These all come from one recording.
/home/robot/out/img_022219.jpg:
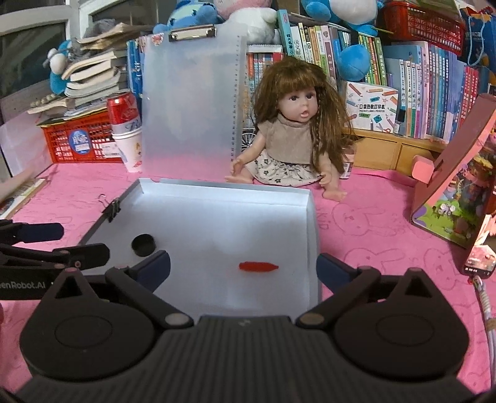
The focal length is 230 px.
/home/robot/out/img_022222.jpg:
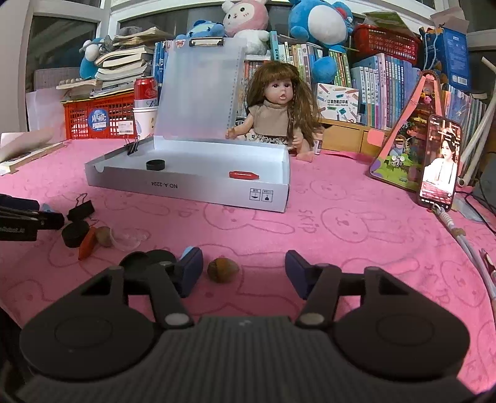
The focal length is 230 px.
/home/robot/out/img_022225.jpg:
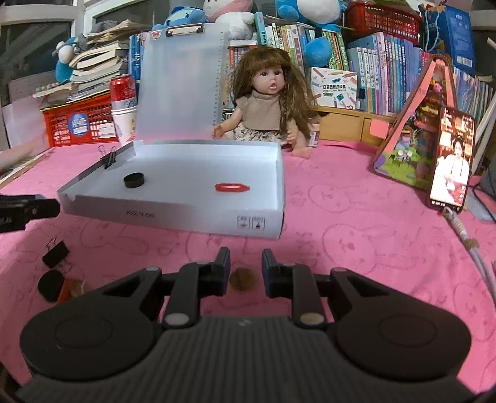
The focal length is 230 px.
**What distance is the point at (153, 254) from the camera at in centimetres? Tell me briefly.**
Around 20.6 cm.

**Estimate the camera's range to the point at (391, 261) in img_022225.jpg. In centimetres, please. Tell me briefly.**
Looks like 19.7 cm.

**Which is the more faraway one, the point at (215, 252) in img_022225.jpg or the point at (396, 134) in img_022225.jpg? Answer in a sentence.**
The point at (396, 134) in img_022225.jpg sits farther back.

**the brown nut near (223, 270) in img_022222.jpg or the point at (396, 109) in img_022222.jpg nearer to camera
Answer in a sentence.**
The brown nut near (223, 270) in img_022222.jpg is closest.

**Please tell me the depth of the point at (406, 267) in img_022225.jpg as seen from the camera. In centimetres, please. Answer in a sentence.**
That's 18.8 cm.

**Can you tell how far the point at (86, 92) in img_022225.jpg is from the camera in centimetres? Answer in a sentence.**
I'd say 49.3 cm.

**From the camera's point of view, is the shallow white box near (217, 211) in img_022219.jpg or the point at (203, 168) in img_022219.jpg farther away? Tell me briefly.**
The point at (203, 168) in img_022219.jpg, by depth.

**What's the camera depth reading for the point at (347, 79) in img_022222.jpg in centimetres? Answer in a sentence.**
Its depth is about 56.5 cm.

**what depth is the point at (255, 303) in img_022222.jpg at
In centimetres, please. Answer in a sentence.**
It's roughly 15.2 cm from the lens.

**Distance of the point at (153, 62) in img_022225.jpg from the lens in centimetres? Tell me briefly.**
47.9 cm from the camera.

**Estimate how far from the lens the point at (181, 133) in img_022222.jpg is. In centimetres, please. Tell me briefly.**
Close to 57.0 cm.

